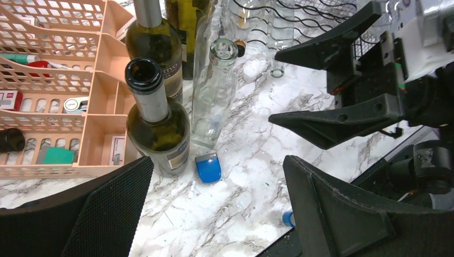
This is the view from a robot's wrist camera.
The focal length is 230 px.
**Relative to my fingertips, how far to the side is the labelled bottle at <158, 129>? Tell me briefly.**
Approximately 68 mm to the left.

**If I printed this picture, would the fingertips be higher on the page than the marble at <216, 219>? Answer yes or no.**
Yes.

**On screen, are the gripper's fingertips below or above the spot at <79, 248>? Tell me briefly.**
In the photo, the gripper's fingertips are above the spot at <79, 248>.

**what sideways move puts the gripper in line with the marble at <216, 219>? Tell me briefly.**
Just about 15 mm to the left.

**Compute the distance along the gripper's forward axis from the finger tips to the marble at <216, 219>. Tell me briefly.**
Approximately 67 mm.

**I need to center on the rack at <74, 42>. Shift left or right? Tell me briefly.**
My answer: left.

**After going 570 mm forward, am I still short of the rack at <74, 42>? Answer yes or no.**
No.

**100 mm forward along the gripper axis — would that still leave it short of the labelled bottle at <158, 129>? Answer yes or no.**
No.

